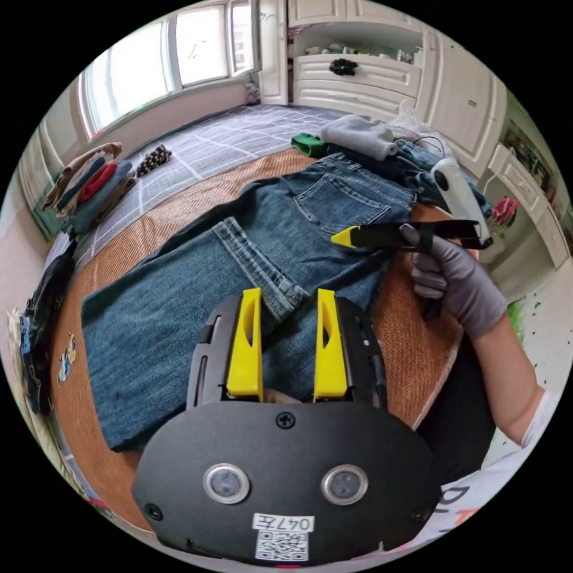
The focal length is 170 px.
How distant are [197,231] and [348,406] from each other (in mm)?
348

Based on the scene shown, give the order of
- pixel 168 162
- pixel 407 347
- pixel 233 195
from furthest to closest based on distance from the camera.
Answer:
pixel 168 162 > pixel 233 195 > pixel 407 347

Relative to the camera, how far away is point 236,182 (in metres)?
0.453

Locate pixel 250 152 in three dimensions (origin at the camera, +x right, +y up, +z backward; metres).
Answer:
(-0.164, 0.618, -0.589)

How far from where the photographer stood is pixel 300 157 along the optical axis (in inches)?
20.92

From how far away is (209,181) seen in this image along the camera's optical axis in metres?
0.473

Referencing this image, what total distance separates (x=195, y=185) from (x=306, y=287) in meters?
0.549

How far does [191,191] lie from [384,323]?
2.104ft

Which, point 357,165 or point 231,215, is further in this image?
point 357,165

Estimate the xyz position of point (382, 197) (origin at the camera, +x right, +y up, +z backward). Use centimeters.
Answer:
(24.6, 24.1, -35.6)

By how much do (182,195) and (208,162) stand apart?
0.935 ft

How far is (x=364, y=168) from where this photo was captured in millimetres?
446

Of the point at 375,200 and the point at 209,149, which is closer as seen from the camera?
the point at 375,200

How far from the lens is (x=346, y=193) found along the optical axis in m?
0.360

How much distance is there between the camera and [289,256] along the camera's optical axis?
27.0cm

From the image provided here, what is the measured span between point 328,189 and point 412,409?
486mm

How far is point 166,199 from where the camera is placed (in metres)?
0.451

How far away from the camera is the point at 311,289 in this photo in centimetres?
24.0

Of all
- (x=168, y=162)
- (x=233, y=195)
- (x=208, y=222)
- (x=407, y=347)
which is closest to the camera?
(x=407, y=347)

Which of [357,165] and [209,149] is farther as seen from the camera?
[209,149]

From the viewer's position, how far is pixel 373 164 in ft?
1.441

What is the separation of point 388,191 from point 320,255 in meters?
0.338

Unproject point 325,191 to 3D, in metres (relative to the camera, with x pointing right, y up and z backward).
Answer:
(0.092, 0.242, -0.361)
